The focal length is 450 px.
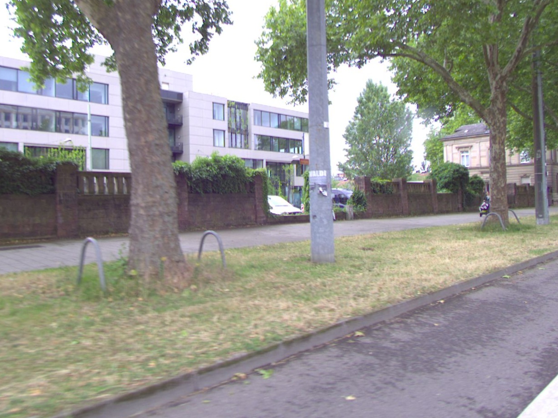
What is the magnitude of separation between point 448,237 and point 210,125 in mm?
52167

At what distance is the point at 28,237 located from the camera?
13.4 m

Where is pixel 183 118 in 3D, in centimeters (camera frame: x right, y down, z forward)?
(-1315, -1194, 6094)

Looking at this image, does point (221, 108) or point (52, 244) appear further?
point (221, 108)

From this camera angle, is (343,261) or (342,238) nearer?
(343,261)

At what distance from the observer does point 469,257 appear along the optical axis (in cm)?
952

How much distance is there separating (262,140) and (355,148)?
25781 mm

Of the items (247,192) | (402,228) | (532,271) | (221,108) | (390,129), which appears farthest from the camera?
(221,108)

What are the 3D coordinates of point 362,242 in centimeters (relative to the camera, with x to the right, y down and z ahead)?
(231, 89, 1323)

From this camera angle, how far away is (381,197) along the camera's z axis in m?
29.6

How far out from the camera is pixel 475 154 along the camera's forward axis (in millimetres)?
66361

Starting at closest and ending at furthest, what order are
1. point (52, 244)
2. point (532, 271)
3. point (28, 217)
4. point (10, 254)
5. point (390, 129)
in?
point (532, 271) < point (10, 254) < point (52, 244) < point (28, 217) < point (390, 129)

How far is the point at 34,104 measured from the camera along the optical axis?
44.8 meters

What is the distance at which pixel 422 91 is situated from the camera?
2286 cm

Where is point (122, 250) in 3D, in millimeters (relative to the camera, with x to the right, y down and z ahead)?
(-2341, 600, 6571)

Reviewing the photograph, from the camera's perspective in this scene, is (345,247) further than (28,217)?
No

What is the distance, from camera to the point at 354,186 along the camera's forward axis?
28.6 m

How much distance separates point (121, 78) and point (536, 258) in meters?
8.87

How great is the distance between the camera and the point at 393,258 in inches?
397

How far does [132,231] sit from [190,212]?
463 inches

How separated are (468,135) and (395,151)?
17738 mm

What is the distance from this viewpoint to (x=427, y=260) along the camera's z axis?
9451 millimetres

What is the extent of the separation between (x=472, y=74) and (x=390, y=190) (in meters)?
8.62
